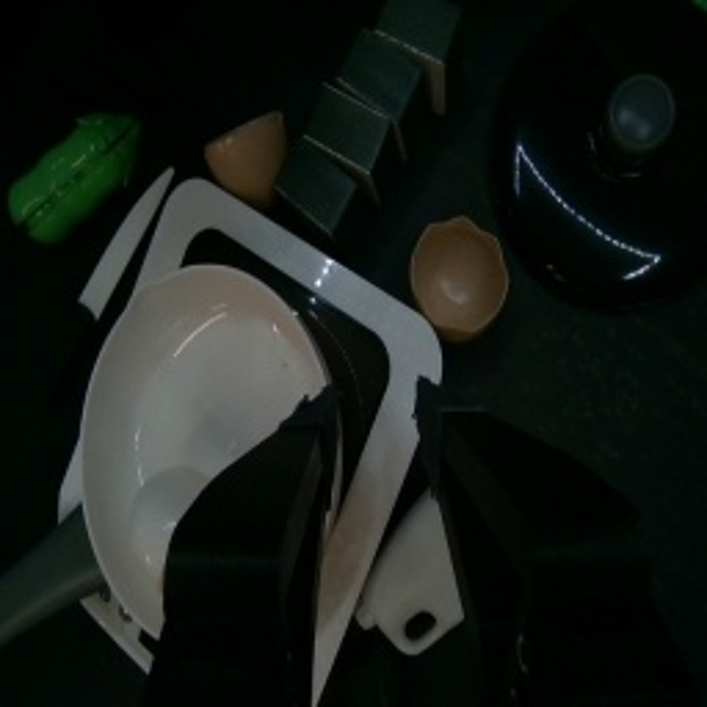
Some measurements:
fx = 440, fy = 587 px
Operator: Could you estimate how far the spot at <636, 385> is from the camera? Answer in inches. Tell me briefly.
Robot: About 8.1 inches.
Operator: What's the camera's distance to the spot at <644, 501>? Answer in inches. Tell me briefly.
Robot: Roughly 7.9 inches.
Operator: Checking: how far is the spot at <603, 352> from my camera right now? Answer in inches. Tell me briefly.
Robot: Depth: 8.3 inches.
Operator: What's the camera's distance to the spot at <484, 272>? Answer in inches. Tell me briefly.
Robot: It's roughly 8.2 inches from the lens.
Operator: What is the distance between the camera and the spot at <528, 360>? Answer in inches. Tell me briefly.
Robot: 8.6 inches from the camera.
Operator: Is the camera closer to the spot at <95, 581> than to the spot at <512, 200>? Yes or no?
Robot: yes
